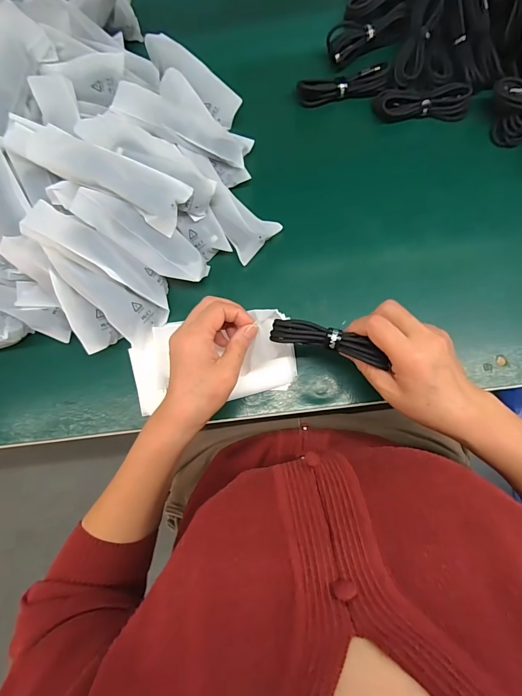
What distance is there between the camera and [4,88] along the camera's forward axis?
37.6 cm

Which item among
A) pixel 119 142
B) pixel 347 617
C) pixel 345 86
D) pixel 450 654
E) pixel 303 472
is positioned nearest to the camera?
pixel 450 654

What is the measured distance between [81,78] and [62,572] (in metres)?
0.52

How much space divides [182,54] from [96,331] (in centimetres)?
35.8

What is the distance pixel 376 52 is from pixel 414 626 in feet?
1.88

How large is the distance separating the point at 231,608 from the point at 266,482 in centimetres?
7.9

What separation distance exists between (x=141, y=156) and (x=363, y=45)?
320 mm

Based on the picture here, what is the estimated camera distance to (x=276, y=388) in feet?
1.29

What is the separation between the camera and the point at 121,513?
0.31 metres

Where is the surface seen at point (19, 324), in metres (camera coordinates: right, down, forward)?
(-0.273, -0.027, 0.399)

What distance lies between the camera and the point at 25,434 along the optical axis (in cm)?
41.3

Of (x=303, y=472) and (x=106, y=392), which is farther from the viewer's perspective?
(x=106, y=392)

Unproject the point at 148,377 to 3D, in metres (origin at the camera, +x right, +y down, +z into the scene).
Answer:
(-0.125, 0.032, 0.393)

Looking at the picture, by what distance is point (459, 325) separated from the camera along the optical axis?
29.86 inches

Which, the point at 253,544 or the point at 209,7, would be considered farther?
the point at 209,7

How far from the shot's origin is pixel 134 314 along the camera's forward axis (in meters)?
0.39

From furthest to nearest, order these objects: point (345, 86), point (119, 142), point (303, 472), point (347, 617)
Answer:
point (345, 86)
point (119, 142)
point (303, 472)
point (347, 617)

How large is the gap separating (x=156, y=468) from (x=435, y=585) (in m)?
0.23

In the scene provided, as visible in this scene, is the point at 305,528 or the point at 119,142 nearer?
the point at 305,528

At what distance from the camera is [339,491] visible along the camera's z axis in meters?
0.24

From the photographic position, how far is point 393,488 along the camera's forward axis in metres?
0.23

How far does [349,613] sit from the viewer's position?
0.18m

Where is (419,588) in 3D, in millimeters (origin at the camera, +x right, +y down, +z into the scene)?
(82, 125, 184)
